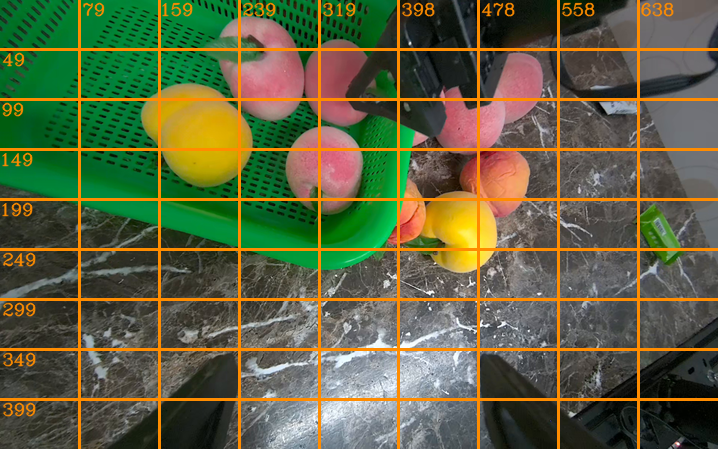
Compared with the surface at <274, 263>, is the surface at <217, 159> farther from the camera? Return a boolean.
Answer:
false
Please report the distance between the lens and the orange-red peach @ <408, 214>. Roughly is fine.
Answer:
around 25 cm
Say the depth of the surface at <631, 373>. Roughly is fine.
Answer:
around 35 cm
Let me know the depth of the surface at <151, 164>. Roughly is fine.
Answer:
around 25 cm
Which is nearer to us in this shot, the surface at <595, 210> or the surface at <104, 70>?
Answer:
the surface at <104, 70>
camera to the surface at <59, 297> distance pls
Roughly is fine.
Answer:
around 22 cm
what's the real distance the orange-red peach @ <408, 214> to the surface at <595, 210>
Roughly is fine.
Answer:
around 36 cm
